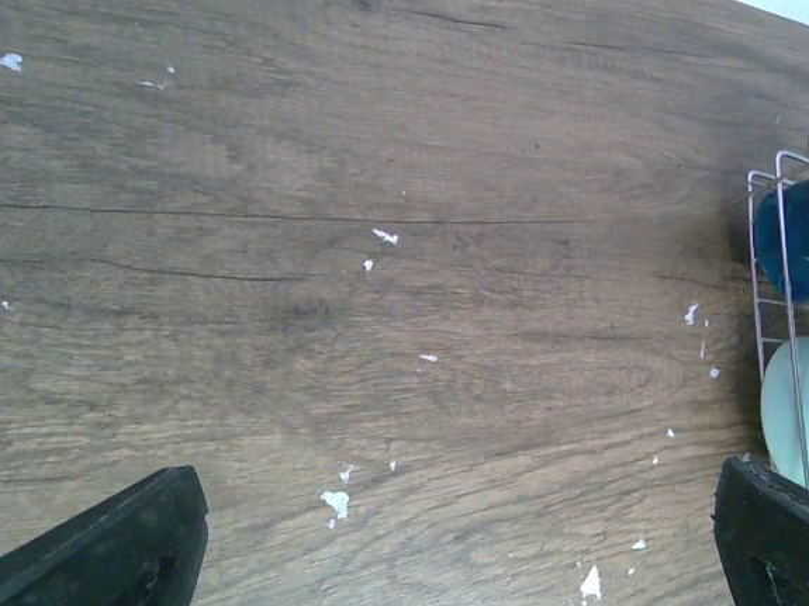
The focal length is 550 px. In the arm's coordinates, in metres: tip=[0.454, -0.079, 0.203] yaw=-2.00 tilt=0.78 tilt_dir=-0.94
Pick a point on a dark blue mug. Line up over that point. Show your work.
Dark blue mug: at (802, 225)
Going straight down, the gripper lands at: (285, 453)
Gap right in the image ≈ 0.324 m
Gap up in the image ≈ 0.144 m
Image right, in the arm's axes = (cos(yaw), sin(yaw)) = (cos(-2.00), sin(-2.00)) = (-0.416, -0.909)
Image up, in the arm's axes = (-sin(yaw), cos(yaw)) = (0.909, -0.416)
Move = gap right × image right + gap up × image up = 0.324 × (-0.416, -0.909) + 0.144 × (0.909, -0.416) = (-0.004, -0.354) m
Target = tip + move = (0.454, -0.079) + (-0.004, -0.354) = (0.450, -0.433) m
Length of the move = √((-0.004)² + (-0.354)²) = 0.354 m
Lined up before the move (within 0.02 m)? 0.354 ≥ 0.02, so no
